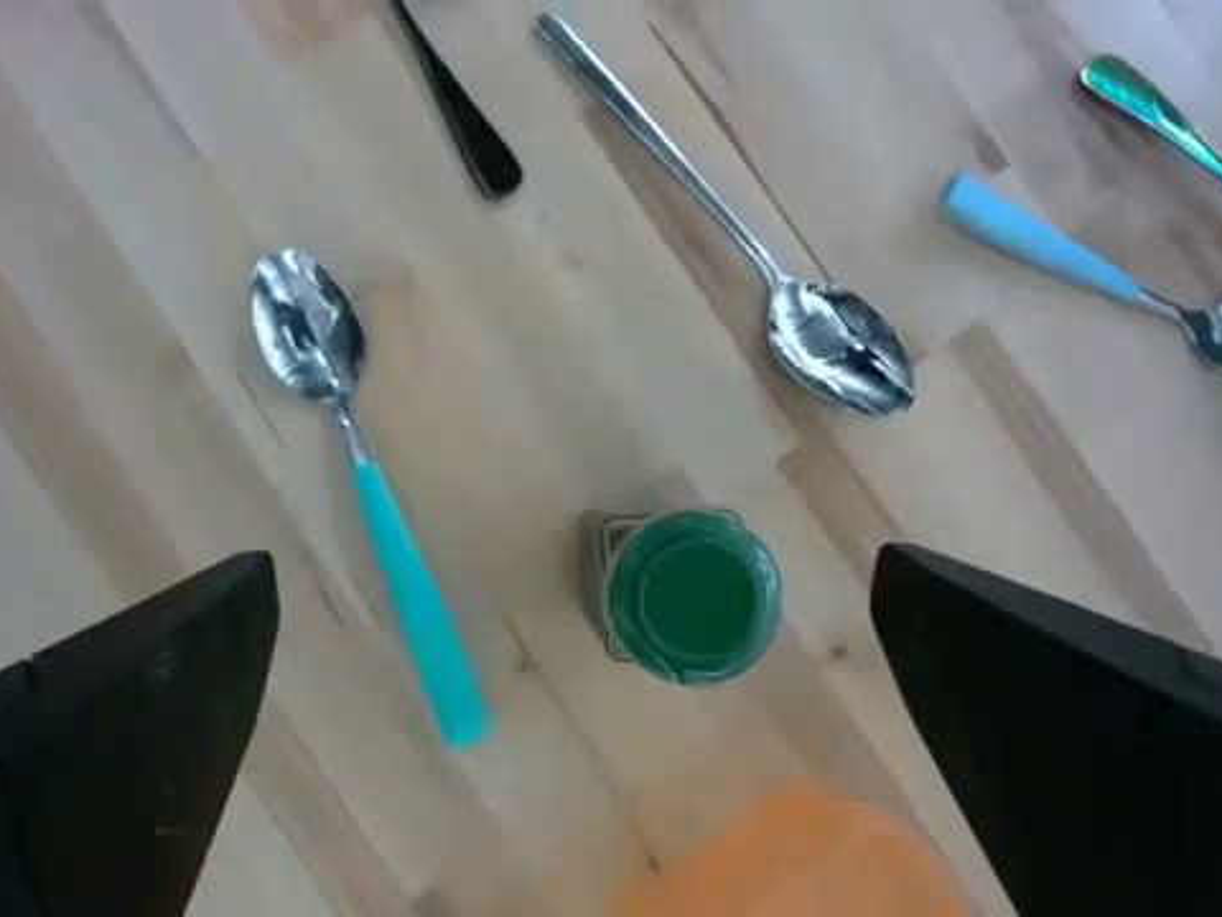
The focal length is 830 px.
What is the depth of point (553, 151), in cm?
32.3
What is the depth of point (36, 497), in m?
0.315
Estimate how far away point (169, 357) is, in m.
0.318
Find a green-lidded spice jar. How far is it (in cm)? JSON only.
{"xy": [683, 582], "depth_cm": 21.0}
